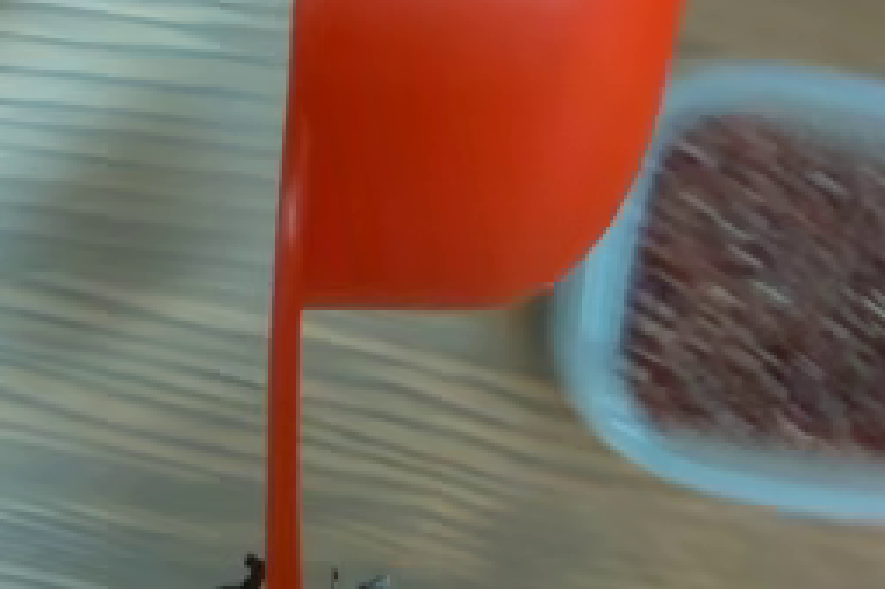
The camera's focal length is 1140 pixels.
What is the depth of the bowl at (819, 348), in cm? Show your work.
True size ≈ 12.2 cm
Edges: (787, 510), (873, 80)
Size in the image = √((873 - 787)² + (510 - 80)²) = 439 px
Distance from the camera = focal length × true size / size in the image = 1140 × 12.2 / 439 = 31.7 cm
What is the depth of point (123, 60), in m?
0.343
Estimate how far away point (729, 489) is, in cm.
30.9
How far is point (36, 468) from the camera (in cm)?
34.1
